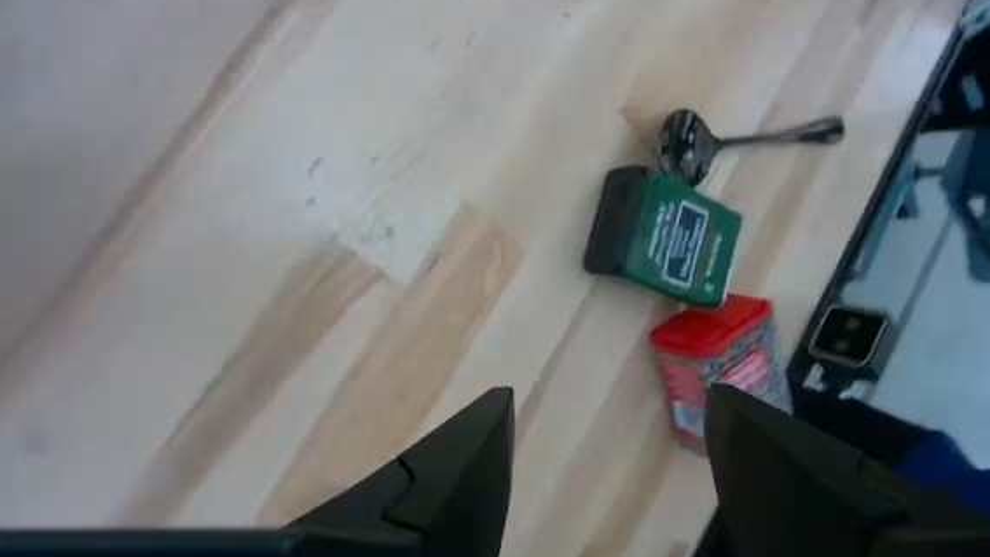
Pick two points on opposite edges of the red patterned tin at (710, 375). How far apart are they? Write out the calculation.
Real size: about 6.7 cm
Edges: (665, 388), (775, 359)
Apparent size = sqrt((775 - 665)^2 + (388 - 359)^2) = 114 px
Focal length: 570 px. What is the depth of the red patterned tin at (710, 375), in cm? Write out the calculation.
Depth = focal length * real size / apparent size = 570 * 6.7 / 114 = 33.5 cm
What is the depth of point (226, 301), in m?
0.217
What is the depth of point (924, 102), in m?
0.475
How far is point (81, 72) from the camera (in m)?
0.185
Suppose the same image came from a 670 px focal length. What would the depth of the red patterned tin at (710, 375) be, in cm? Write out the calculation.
Depth = focal length * real size / apparent size = 670 * 6.7 / 114 = 39.4 cm
